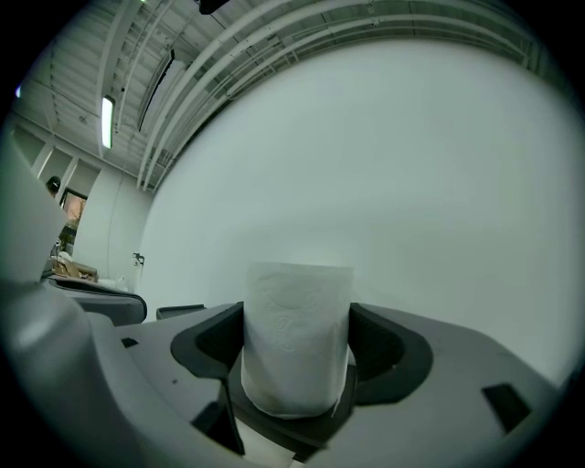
Q1. Depth to the roll at column 297, row 334, please.
A1. Maybe 8.2 cm.

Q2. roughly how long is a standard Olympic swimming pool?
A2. 50 metres

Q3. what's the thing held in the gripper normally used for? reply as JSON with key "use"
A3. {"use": "wiping and cleaning"}

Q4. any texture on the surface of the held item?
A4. faint embossed pattern

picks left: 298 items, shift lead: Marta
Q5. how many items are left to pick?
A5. There are 298 items left to pick.

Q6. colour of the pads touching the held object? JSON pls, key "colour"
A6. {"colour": "black"}

